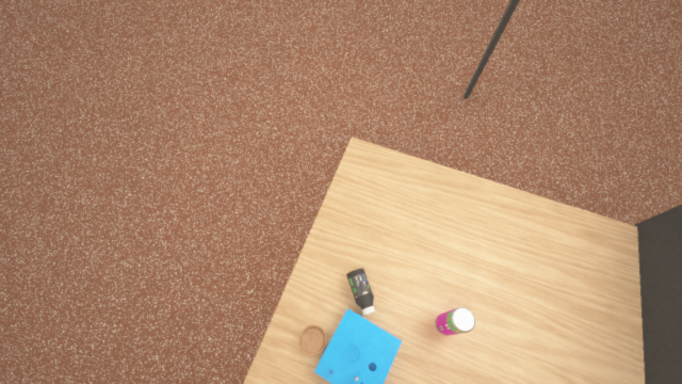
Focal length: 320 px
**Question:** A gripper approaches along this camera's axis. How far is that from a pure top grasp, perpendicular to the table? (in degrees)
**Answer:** about 27 degrees

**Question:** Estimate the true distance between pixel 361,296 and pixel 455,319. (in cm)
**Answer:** about 22.4 centimetres

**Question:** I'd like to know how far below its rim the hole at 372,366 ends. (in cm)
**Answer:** about 2.0 centimetres

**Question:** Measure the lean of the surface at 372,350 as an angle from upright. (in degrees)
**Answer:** about 90 degrees

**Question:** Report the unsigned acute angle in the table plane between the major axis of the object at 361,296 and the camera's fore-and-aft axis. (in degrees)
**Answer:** about 21 degrees

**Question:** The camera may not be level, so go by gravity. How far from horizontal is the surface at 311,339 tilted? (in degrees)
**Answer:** about 0 degrees

